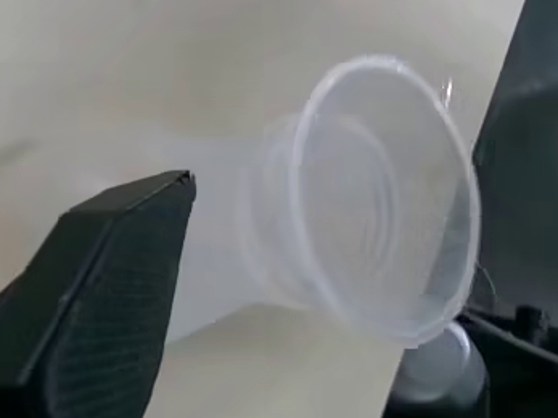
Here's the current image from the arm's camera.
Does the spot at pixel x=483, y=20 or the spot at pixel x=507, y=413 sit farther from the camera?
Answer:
The spot at pixel x=507, y=413
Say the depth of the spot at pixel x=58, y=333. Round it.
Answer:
About 0.06 m
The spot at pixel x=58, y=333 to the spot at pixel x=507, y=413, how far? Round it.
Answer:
About 0.48 m
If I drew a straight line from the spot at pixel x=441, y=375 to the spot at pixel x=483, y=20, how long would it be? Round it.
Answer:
About 0.27 m
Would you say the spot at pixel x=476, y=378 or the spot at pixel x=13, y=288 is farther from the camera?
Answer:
The spot at pixel x=476, y=378
